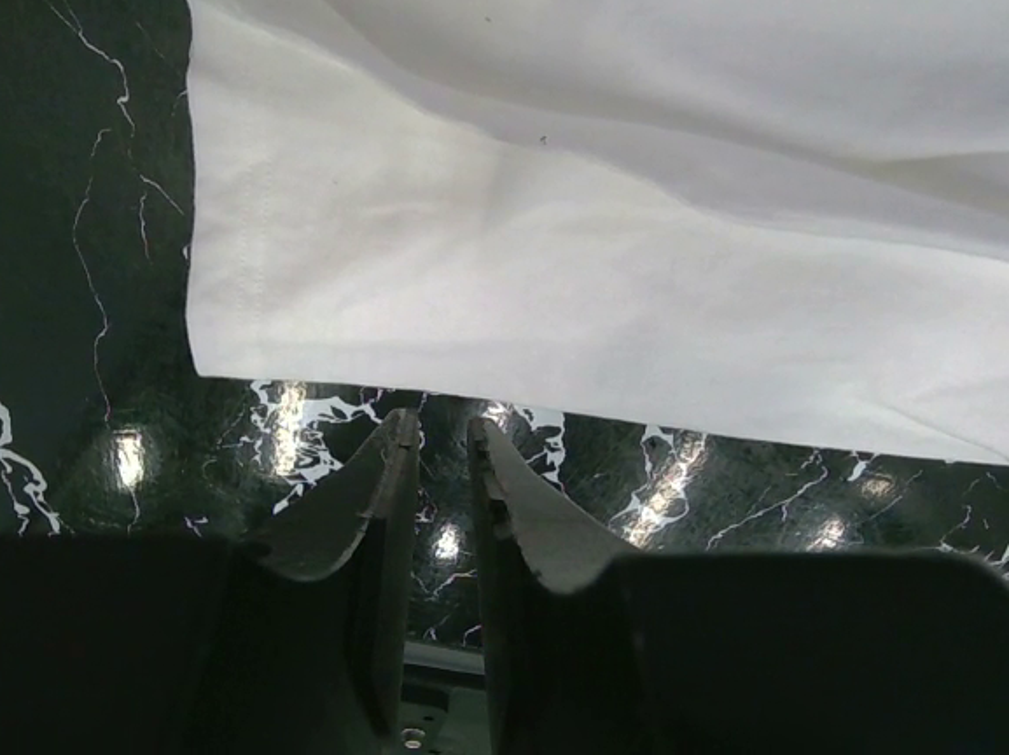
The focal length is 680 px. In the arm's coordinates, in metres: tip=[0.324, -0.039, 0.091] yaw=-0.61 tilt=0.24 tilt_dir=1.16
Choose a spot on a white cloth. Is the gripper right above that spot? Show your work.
White cloth: pixel (668, 170)
Where the gripper would land: (457, 270)
Offset right in the picture ≈ 0.056 m
Offset up in the picture ≈ 0.035 m
Picture right, in the arm's axes = (cos(yaw), sin(yaw)) = (cos(-0.61), sin(-0.61)) = (0.820, -0.573)
Picture up, in the arm's axes = (-sin(yaw), cos(yaw)) = (0.573, 0.820)
Move = offset right · picture right + offset up · picture up = 0.056 · (0.820, -0.573) + 0.035 · (0.573, 0.820) = (0.066, -0.003) m
Target = tip + move = (0.324, -0.039) + (0.066, -0.003) = (0.390, -0.042) m
Length of the move = √(0.066² + (-0.003)²) = 0.066 m
Lined up (within 0.02 m)? 0.066 ≥ 0.02, so no
